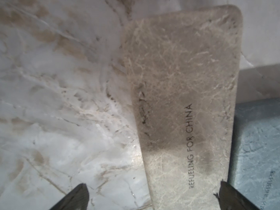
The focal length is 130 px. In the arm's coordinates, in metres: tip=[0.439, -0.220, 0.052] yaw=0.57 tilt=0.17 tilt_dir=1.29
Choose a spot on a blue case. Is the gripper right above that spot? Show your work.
Blue case: at (273, 155)
Where the gripper would land: (152, 188)
Gap right in the image: about 0.089 m
Gap up in the image: about 0.020 m
Image right, in the arm's axes = (cos(yaw), sin(yaw)) = (cos(0.57), sin(0.57)) = (0.842, 0.540)
Image up, in the arm's axes = (-sin(yaw), cos(yaw)) = (-0.540, 0.842)
Move = gap right * image right + gap up * image up = 0.089 * (0.842, 0.540) + 0.020 * (-0.540, 0.842) = (0.064, 0.065) m
Target = tip + move = (0.439, -0.220) + (0.064, 0.065) = (0.503, -0.155) m
Distance to move = sqrt(0.064^2 + 0.065^2) = 0.091 m
Lined up (within 0.02 m)? 0.091 >= 0.02, so no
